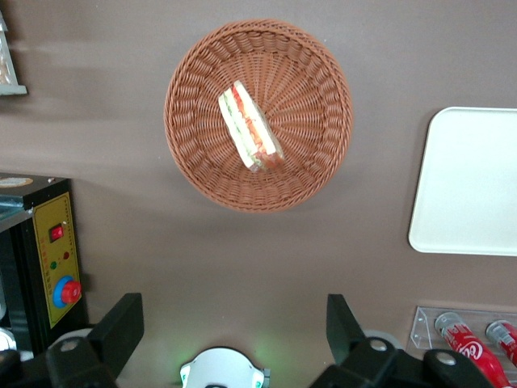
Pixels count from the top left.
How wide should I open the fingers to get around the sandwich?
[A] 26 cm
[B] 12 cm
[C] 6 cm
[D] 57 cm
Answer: C
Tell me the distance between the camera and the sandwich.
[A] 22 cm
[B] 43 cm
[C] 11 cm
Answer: B
